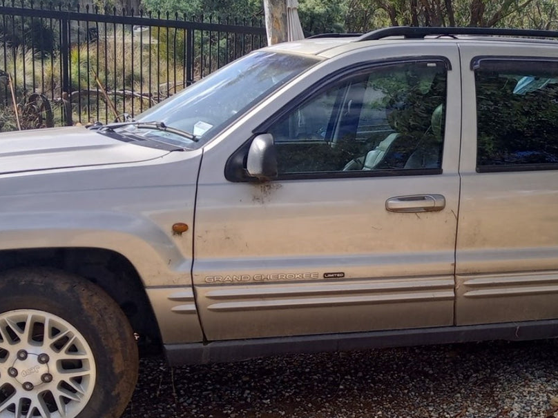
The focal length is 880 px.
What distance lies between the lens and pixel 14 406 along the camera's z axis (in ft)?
13.0

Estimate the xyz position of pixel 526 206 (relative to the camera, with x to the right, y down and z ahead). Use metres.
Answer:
(1.23, -0.01, 4.33)

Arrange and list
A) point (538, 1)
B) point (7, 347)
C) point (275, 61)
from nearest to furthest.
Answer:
1. point (7, 347)
2. point (275, 61)
3. point (538, 1)

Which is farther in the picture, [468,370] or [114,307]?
[468,370]

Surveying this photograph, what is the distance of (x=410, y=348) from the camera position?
5489mm

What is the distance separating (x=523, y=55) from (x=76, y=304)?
8.37ft

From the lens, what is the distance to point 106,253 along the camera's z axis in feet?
13.1

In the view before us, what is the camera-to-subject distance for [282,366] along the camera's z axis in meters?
5.13

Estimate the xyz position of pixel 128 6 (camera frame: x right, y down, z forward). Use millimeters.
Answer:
(-7463, -10057, 44413)

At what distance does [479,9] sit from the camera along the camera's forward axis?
1470cm

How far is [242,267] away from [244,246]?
98 mm

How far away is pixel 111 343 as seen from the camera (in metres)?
3.94

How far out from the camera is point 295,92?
4156 mm

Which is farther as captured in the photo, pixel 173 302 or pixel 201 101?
pixel 201 101

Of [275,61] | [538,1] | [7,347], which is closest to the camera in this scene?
[7,347]

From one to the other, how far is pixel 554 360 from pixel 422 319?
4.42 ft

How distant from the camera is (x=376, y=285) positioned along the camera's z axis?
4.18m

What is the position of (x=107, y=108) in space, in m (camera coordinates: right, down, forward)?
(-2.44, -1.43, 12.75)

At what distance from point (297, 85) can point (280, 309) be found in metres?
1.05

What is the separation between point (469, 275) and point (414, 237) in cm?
36

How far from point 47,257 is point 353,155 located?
58.5 inches

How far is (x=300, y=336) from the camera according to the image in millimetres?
4226
